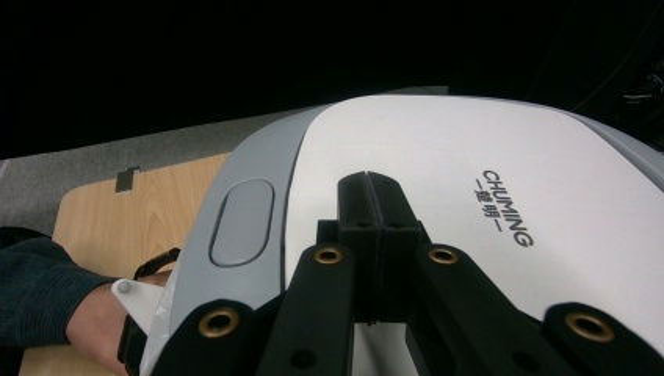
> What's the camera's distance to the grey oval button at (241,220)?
Around 128 mm.
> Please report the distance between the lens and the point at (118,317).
The depth is 258 mm.
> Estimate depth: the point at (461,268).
That's 68 mm.
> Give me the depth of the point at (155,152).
1418 mm from the camera.
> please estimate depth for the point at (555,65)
Looks like 1121 mm.
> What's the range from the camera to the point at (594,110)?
About 1243 mm.
